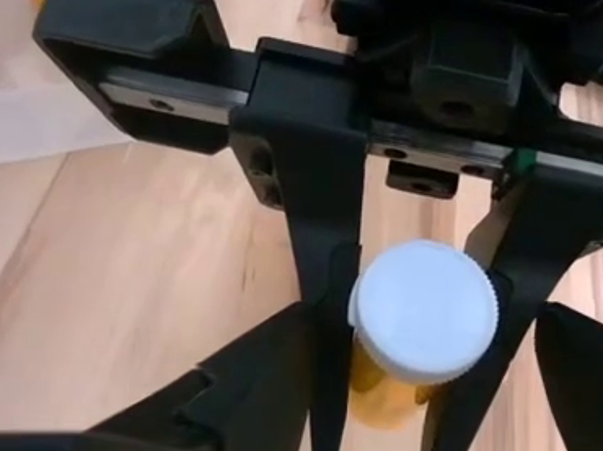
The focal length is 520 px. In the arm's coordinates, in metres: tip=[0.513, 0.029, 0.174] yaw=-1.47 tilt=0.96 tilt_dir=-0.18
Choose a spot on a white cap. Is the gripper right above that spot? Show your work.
White cap: at (424, 303)
Where the gripper would land: (432, 321)
Gap right in the picture ≈ -0.011 m
Gap up in the picture ≈ -0.005 m, ignoring height (the point only appears above the landing spot because of the viewpoint)
Picture right, in the arm's axes = (cos(yaw), sin(yaw)) = (cos(-1.47), sin(-1.47)) = (0.101, -0.995)
Picture up, in the arm's axes = (-sin(yaw), cos(yaw)) = (0.995, 0.101)
Move = gap right × picture right + gap up × picture up = -0.011 × (0.101, -0.995) + (-0.005) × (0.995, 0.101) = (-0.006, 0.010) m
Target = tip + move = (0.513, 0.029) + (-0.006, 0.010) = (0.507, 0.039) m
Distance to move = √((-0.006)² + 0.010²) = 0.012 m
Lined up (within 0.02 m)? 0.012 < 0.02, so yes
